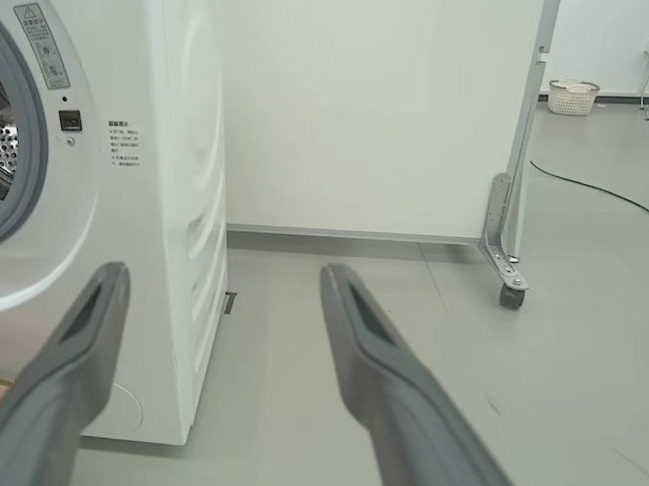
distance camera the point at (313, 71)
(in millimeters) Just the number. 1031
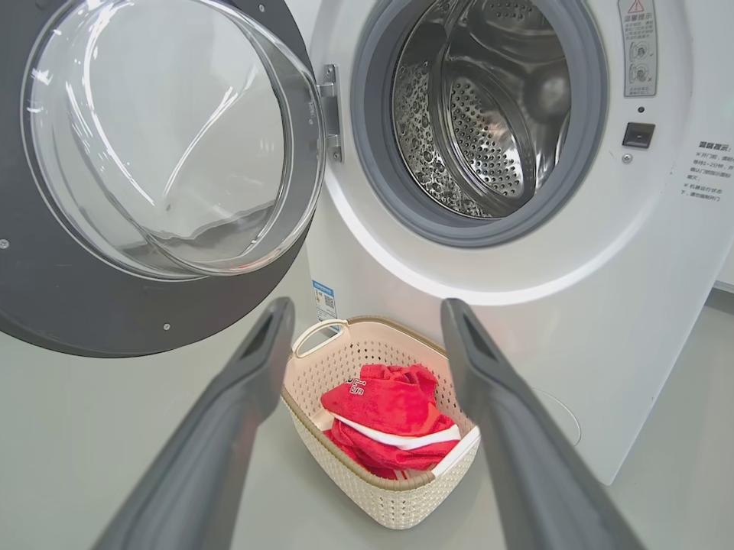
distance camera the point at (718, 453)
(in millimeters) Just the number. 548
